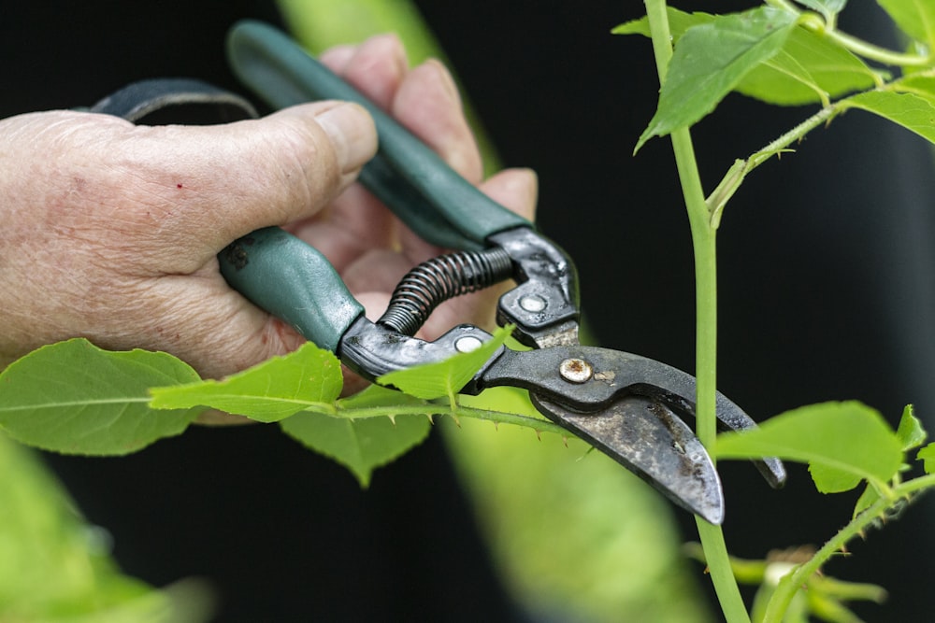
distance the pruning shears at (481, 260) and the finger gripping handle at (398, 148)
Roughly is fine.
approx 7 centimetres
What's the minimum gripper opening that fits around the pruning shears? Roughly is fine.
My estimate is 6 centimetres.
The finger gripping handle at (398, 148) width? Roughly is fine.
Somewhere near 2 centimetres.
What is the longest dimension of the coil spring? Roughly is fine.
I'd put the coil spring at 4 centimetres.
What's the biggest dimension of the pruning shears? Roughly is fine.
It comes to about 19 centimetres.
